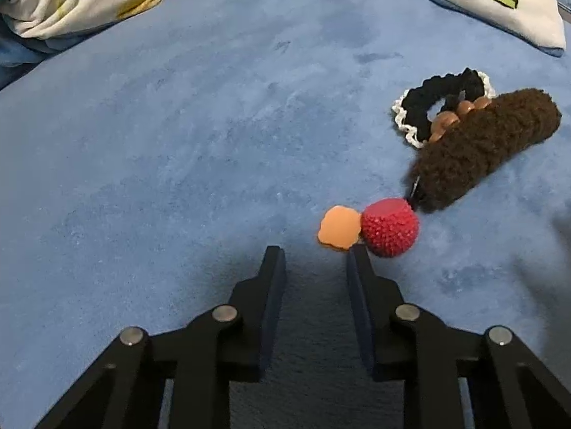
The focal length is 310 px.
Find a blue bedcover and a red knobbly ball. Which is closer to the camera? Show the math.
Blue bedcover: at (132, 178), depth ≈ 15.9 cm
Red knobbly ball: at (390, 226), depth ≈ 12.2 cm
Compare the depths: 12.2 < 15.9
Answer: red knobbly ball
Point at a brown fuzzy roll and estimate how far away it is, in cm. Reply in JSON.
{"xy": [522, 118], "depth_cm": 13.2}
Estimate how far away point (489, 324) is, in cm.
10.7
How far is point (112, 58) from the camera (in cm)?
25.6
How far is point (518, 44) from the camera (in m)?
0.247
